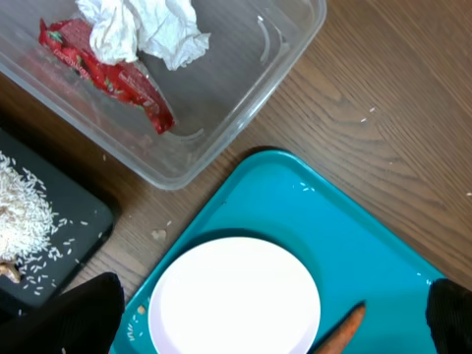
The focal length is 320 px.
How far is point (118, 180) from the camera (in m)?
0.331
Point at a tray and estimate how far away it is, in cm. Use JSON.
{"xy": [276, 203], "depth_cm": 35.3}
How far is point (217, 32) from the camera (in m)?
0.314
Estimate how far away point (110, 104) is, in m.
0.296
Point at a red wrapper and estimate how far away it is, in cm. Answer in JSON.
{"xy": [119, 79], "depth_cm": 27.9}
